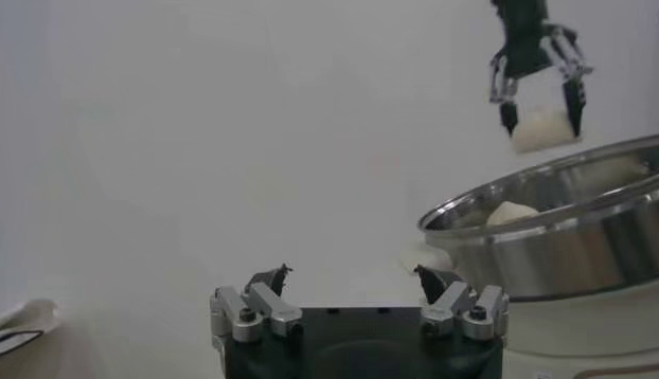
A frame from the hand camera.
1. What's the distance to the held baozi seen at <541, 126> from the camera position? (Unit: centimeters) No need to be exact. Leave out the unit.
37
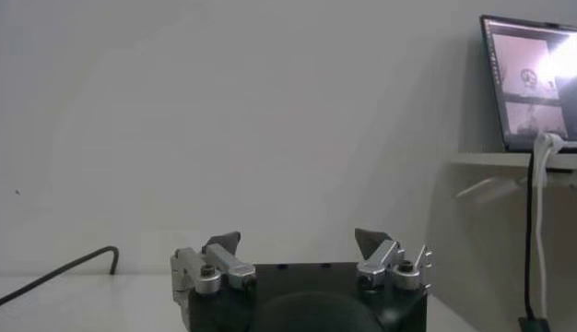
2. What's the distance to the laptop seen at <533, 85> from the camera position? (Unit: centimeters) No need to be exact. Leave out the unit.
51
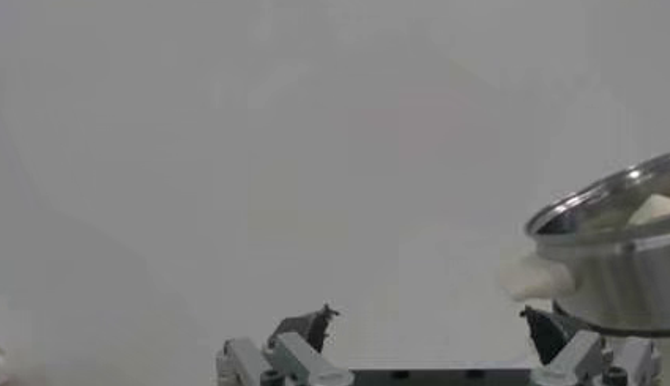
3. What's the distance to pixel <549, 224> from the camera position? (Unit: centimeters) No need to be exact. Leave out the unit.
45
